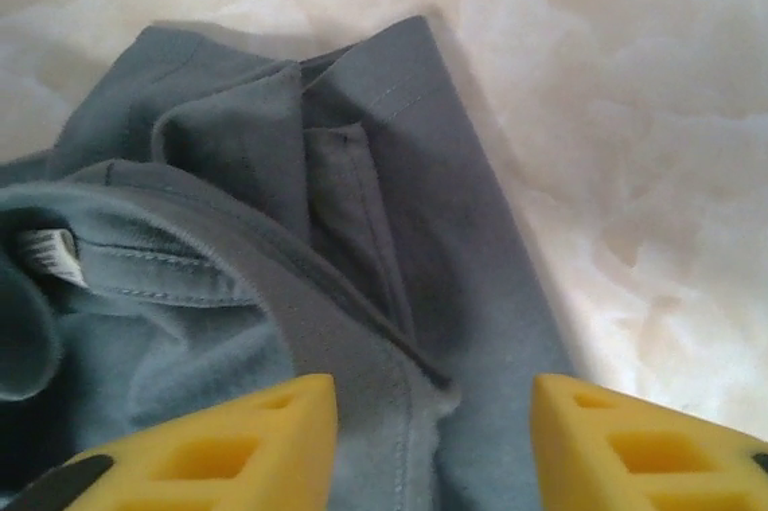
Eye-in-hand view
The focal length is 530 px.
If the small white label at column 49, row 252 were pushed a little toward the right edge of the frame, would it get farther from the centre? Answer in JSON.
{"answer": "no"}

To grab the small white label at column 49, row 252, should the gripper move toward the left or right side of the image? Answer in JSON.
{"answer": "left"}

